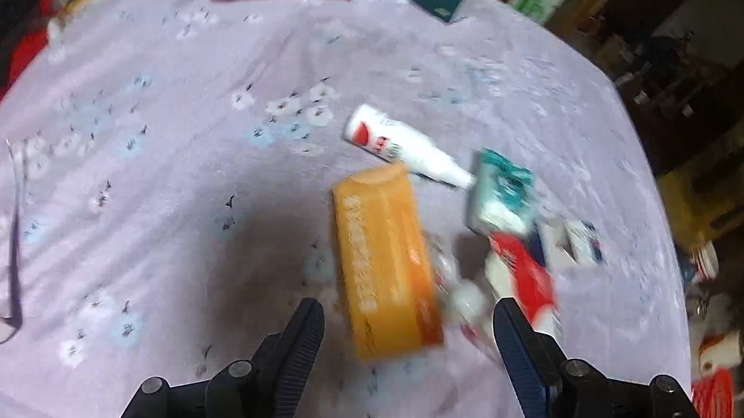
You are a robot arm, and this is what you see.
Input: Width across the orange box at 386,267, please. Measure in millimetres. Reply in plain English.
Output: For the orange box at 386,267, the width is 47 millimetres.
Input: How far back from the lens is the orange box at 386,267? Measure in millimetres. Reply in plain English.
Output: The camera sees the orange box at 386,267 at a depth of 169 millimetres.
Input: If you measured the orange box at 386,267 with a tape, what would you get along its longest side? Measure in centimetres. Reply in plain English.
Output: Tip to tip, the orange box at 386,267 measures about 10.4 centimetres.
